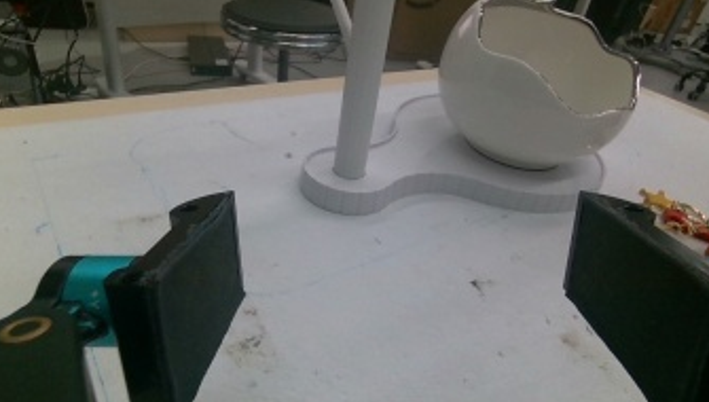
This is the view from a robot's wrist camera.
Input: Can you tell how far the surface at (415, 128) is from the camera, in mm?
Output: 361 millimetres
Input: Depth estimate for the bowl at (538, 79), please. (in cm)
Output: 26.6 centimetres
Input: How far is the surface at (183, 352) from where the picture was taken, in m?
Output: 0.073 metres
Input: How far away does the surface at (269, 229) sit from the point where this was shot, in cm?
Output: 25.2 centimetres
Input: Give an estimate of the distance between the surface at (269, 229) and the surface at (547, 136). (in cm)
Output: 18.0 centimetres
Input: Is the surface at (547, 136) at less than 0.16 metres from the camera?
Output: no
